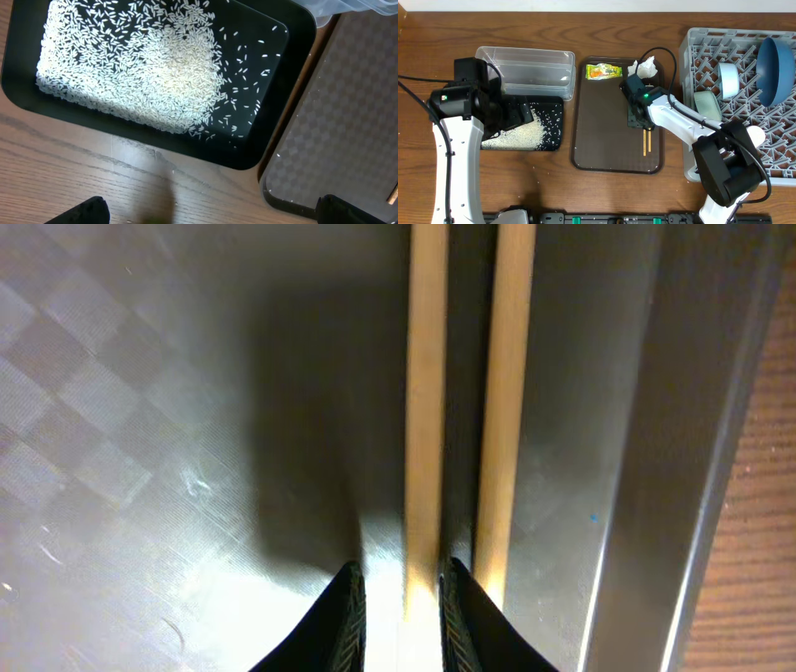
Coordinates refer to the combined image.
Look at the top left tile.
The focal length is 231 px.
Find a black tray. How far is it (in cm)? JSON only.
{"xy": [255, 152], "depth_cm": 28.9}
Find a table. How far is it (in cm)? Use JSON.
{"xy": [89, 168], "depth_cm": 28.4}
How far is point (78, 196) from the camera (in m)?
0.292
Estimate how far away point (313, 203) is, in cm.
35.4
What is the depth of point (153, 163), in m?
0.295
